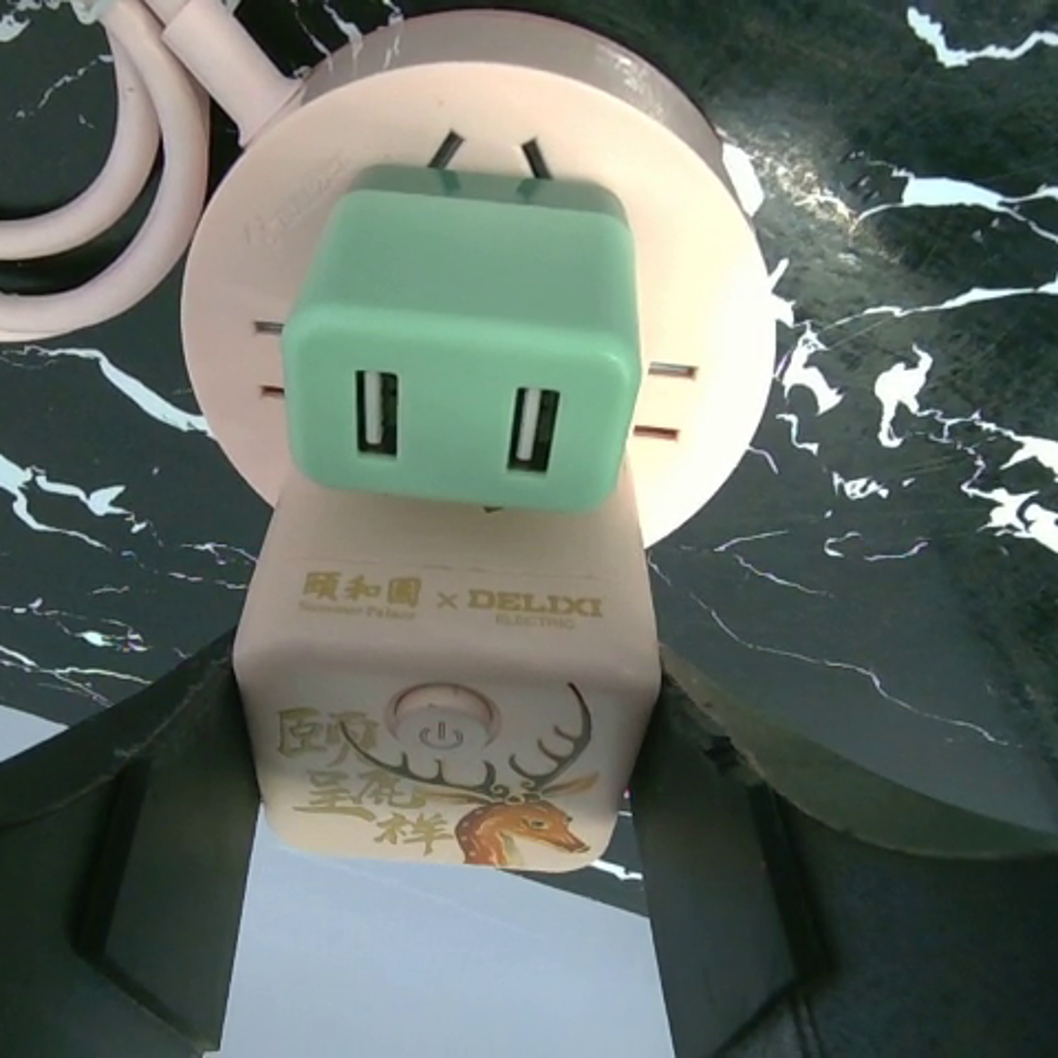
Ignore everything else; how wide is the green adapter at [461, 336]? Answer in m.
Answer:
0.038
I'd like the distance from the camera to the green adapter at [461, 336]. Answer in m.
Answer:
0.091
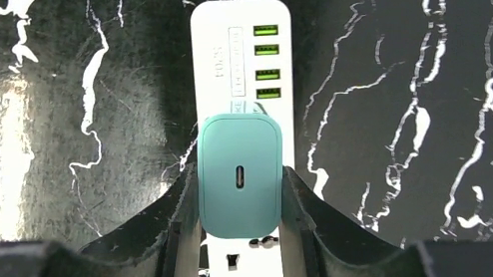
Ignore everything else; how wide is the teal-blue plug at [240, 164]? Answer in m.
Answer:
0.028
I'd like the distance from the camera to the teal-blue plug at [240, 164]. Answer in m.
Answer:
0.128
